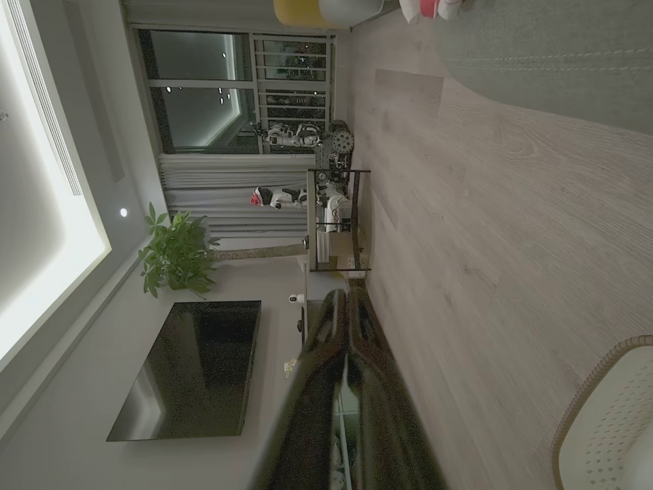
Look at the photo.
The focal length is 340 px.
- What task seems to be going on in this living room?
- No clear task is visible
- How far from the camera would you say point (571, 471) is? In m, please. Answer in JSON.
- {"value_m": 0.44}
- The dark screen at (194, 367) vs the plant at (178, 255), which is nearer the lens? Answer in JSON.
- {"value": "dark screen"}
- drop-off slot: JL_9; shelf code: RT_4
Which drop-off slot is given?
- The drop-off slot is JL_9.
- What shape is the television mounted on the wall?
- Rectangular
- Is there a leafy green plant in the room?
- Yes, there is
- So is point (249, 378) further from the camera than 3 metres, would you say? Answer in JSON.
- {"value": false}
